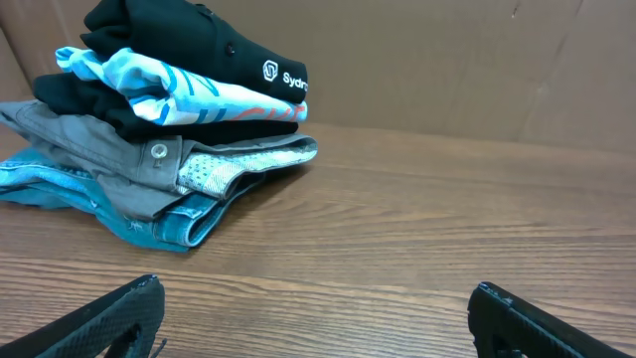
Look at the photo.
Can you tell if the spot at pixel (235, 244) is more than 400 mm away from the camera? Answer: no
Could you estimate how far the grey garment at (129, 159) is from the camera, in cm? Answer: Close to 29.3 cm.
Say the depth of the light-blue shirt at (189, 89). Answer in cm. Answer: 27.1 cm or so.
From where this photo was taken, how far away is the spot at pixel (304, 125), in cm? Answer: Looks like 58.5 cm.
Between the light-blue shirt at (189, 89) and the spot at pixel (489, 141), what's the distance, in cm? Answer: Close to 54.7 cm.
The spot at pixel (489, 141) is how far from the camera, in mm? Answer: About 607 mm from the camera.
